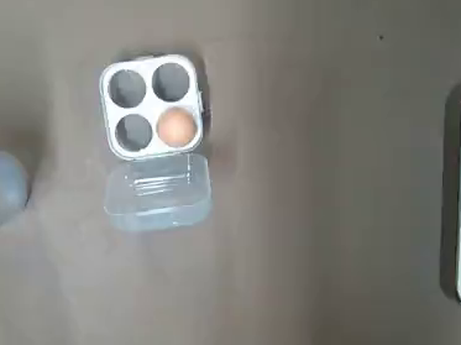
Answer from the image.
Q1. If you stood where the camera is, facing the same way, which way, right or left, would you turn your head to look straight at the egg box @ (161,191)?
A1. left

Q2. Is the egg box @ (161,191) more or less of a hazard to an arm working on the left side of the view than to one on the right?
A2. more

